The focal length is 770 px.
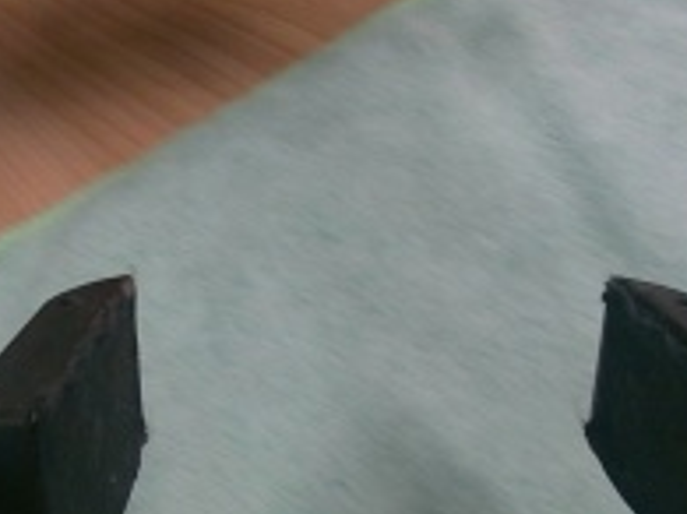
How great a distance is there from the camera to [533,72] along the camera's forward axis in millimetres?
214

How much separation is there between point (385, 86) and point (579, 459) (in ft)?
0.373

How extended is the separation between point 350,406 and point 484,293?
39 millimetres

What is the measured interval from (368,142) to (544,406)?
8.3cm

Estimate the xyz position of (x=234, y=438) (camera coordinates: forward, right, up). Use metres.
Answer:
(0.146, -0.021, -0.035)

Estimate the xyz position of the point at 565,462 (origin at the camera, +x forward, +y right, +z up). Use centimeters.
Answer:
(14.2, 4.1, -3.8)

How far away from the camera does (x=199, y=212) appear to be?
184 mm

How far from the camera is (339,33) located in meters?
0.228

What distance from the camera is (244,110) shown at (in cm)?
20.8

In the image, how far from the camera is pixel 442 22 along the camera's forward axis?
0.230 meters

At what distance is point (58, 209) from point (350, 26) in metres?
0.102

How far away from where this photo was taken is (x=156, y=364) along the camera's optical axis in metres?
0.158

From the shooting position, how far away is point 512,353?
157 millimetres

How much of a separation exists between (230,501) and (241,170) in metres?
0.087

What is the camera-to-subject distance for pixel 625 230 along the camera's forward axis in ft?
0.581

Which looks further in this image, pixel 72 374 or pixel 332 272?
pixel 332 272

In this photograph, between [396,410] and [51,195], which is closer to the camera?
[396,410]

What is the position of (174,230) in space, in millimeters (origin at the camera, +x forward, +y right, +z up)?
(181, -40, 6)

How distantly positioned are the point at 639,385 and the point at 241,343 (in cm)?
9.0

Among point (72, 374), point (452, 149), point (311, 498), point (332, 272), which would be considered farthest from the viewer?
point (452, 149)

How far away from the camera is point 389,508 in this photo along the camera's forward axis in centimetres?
13.7

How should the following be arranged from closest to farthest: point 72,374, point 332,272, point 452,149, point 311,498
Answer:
point 72,374, point 311,498, point 332,272, point 452,149
